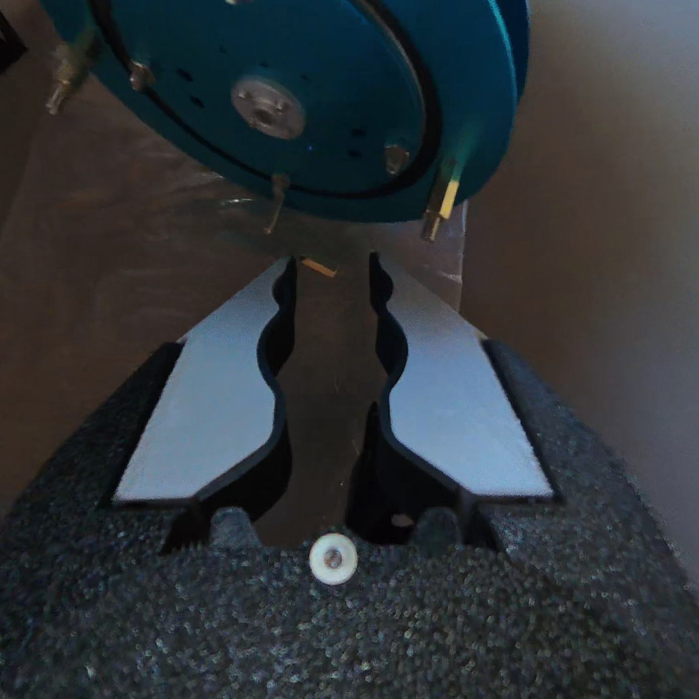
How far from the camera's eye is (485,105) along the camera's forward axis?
0.238 ft

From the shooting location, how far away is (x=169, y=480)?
0.07 m

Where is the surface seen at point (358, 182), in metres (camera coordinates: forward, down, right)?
(0.108, -0.048, 0.002)

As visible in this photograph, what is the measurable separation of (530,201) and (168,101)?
0.479 feet

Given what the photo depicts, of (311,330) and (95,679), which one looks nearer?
(95,679)

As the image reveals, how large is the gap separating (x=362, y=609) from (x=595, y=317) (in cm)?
16.1

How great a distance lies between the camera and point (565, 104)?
6.94 inches

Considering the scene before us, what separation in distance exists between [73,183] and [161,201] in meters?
0.04

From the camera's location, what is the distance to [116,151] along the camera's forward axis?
0.15 metres

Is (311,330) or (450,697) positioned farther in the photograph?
(311,330)

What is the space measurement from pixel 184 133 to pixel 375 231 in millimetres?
79

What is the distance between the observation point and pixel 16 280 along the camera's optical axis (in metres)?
0.14

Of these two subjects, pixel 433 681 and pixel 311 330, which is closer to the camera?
pixel 433 681

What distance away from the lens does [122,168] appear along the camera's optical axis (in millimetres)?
151

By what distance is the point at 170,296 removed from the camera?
5.92 inches

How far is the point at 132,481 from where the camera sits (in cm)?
6.7

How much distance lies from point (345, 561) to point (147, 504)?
3.2 centimetres

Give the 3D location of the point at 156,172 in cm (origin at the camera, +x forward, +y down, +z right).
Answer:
(15.3, -7.3, -7.8)

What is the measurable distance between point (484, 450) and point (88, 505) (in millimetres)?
64

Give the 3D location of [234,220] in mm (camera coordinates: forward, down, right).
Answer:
(155, -53, -46)

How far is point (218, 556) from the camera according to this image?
55 millimetres
